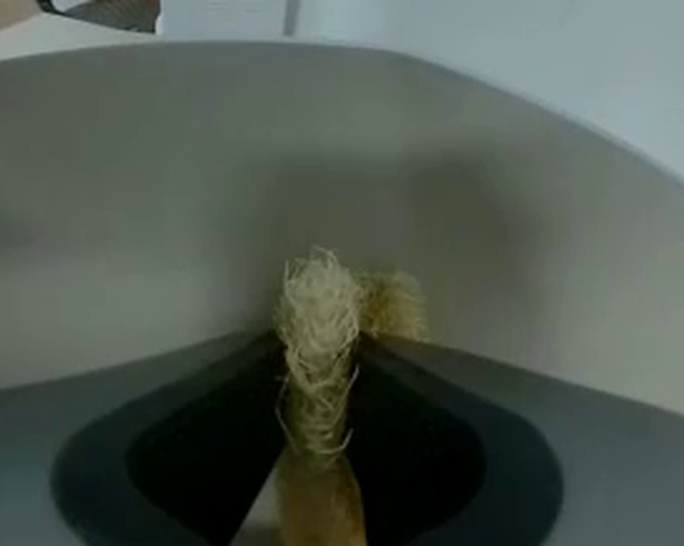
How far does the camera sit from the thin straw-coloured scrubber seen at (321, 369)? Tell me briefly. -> Its depth is about 10.6 centimeters.
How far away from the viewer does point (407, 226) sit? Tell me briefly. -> Point (407, 226) sits about 13.0 centimeters away.
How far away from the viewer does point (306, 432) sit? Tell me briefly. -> 11.2 centimeters or so.
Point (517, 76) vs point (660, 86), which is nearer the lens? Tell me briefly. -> Point (660, 86), by the look of it.
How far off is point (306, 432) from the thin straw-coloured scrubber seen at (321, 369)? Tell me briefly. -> ~2.1 centimeters
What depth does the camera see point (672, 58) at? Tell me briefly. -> I'd estimate 10.8 centimeters.
